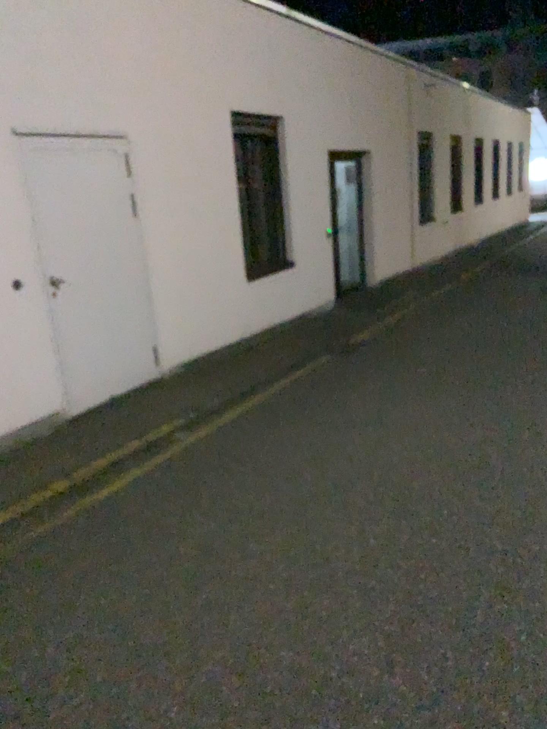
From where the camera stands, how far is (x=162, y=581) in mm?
2607

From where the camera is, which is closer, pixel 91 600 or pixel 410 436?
pixel 91 600

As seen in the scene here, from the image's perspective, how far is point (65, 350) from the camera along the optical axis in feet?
15.0

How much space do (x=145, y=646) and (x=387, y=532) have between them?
1180 millimetres

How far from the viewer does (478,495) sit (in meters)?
3.06

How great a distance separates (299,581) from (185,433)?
1.98m

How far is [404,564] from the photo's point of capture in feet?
8.41

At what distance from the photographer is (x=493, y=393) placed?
4.48m

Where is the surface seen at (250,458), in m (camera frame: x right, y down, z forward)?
(-0.13, 0.64, 3.80)

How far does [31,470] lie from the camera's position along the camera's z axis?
151 inches

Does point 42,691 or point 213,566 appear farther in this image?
point 213,566

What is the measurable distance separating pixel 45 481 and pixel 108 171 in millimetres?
2535

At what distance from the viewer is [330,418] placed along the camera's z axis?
4332 millimetres

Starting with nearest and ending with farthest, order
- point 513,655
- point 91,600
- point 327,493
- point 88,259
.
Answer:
point 513,655 → point 91,600 → point 327,493 → point 88,259

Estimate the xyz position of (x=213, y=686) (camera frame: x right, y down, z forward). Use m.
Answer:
(-0.19, 1.08, 2.00)

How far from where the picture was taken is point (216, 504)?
128 inches

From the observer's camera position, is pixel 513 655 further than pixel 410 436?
No

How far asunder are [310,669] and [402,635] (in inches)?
14.0

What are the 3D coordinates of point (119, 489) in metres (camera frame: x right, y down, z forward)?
(-0.88, 0.77, 3.52)

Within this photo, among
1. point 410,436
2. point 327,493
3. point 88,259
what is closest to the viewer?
point 327,493

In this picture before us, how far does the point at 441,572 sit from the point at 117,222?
3.74m

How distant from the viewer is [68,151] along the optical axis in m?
4.49

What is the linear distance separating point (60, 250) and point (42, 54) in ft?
4.43
